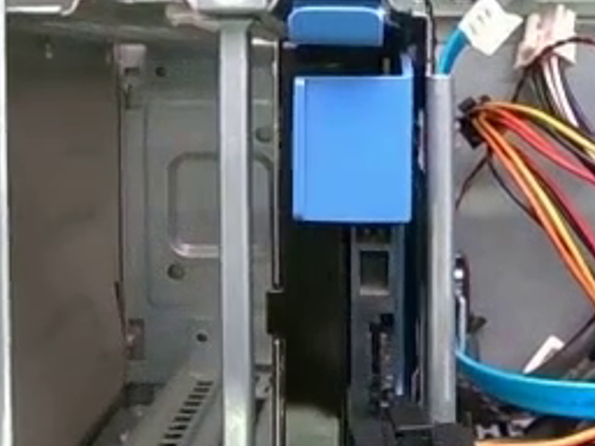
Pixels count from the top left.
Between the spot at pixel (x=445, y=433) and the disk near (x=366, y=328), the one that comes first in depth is the spot at pixel (x=445, y=433).
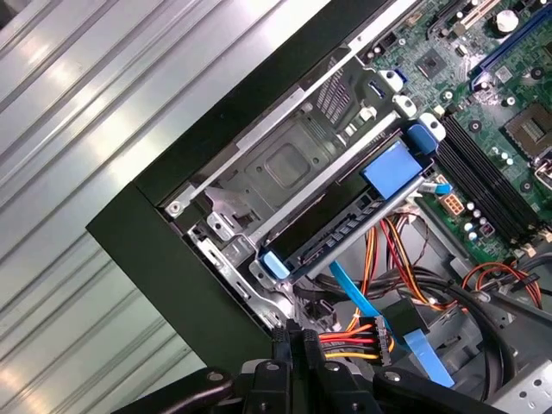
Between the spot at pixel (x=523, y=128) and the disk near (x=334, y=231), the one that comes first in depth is the disk near (x=334, y=231).
